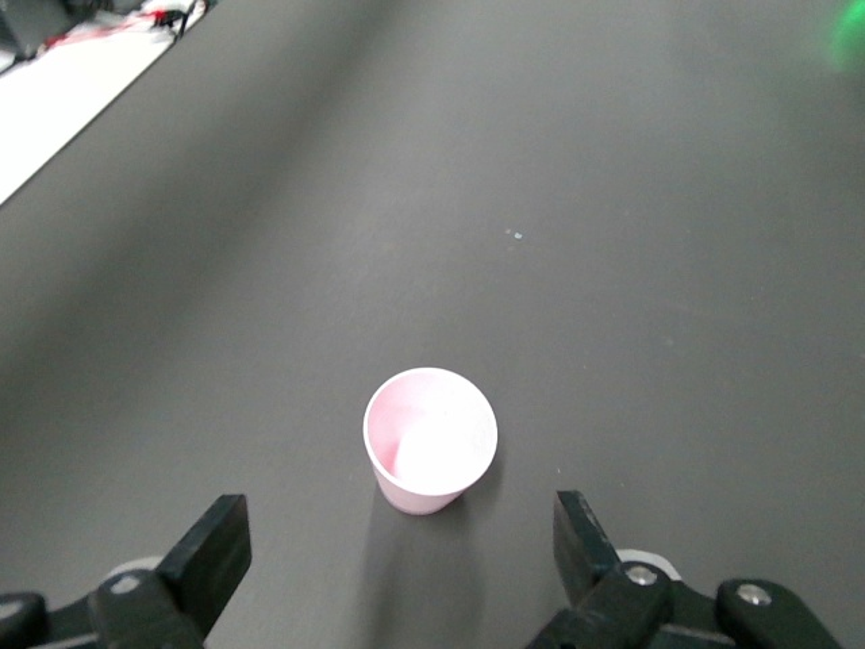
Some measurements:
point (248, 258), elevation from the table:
0.0 inches.
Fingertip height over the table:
7.3 inches.
